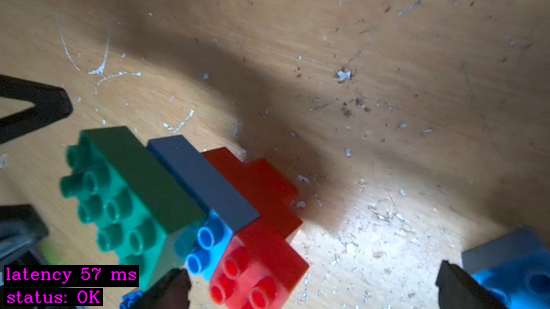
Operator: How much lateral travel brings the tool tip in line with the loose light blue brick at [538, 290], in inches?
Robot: From here, 3.2 inches right.
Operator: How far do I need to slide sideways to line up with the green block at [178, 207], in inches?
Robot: I'd say 2.0 inches left.
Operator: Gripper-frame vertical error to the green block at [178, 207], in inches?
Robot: Roughly 0.7 inches up.
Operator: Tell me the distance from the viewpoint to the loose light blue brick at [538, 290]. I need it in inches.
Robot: Roughly 3.7 inches.
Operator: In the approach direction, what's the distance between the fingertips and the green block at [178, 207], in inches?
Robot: 0.7 inches.
